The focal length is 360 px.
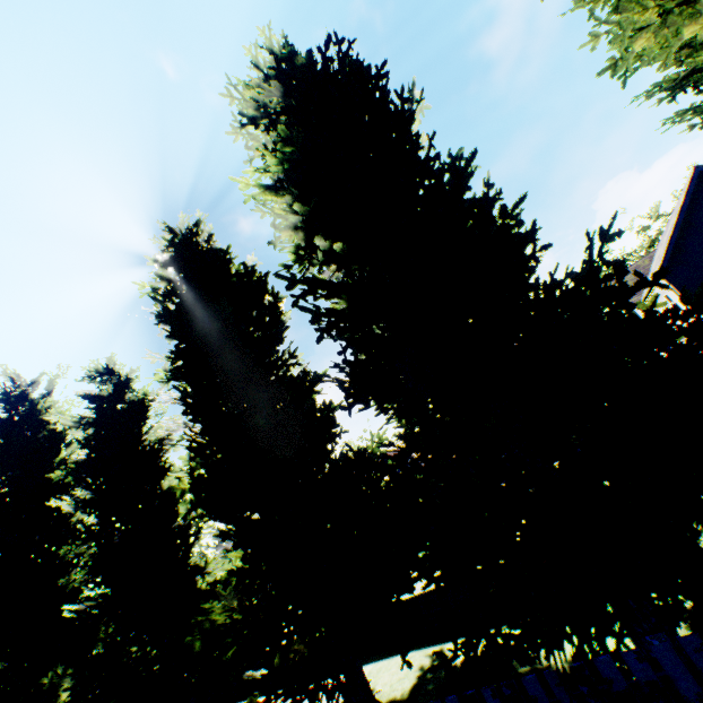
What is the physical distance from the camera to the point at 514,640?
373 centimetres

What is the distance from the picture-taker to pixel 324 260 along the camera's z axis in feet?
16.9

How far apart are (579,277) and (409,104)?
5.31 meters

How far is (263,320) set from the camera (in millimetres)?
8814

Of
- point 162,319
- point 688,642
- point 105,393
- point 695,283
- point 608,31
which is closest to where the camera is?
point 688,642

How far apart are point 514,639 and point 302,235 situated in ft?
19.8

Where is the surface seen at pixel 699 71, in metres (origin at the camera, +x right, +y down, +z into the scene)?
(5.66, -4.57, 5.97)

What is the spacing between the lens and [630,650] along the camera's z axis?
2.63m

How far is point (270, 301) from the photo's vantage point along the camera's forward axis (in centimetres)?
913

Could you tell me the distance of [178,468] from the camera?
34.5 feet

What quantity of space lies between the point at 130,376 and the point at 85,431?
2.21 metres

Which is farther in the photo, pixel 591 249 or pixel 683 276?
pixel 683 276

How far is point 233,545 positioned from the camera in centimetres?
523

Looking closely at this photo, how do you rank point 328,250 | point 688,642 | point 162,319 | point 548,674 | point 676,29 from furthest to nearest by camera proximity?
point 162,319 → point 676,29 → point 328,250 → point 548,674 → point 688,642

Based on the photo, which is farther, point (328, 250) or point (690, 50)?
point (690, 50)

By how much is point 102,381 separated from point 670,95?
15.5 meters

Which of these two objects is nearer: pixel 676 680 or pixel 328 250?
pixel 676 680

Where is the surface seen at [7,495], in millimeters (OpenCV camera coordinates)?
(-10937, 4556, 11355)

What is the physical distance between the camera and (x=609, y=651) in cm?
361

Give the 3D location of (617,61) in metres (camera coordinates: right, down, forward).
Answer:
(5.08, -5.56, 6.99)

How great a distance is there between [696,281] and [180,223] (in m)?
28.9

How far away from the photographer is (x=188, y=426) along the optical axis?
8.56 m

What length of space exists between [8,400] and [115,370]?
6.22m
